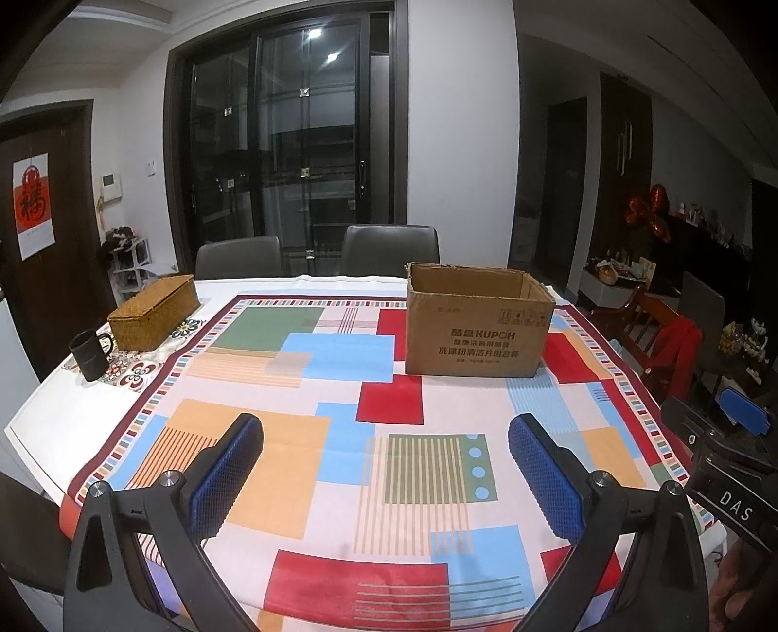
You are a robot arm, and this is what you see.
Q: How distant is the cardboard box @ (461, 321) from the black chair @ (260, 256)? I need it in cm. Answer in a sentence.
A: Going straight from the black chair @ (260, 256) to the cardboard box @ (461, 321) covers 81.6 cm.
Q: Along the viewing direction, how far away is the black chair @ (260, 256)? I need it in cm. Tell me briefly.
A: The depth of the black chair @ (260, 256) is 97.3 cm.
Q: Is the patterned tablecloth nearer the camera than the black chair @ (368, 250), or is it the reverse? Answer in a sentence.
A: Weighing the patterned tablecloth against the black chair @ (368, 250) for camera distance, the nearer is the patterned tablecloth.
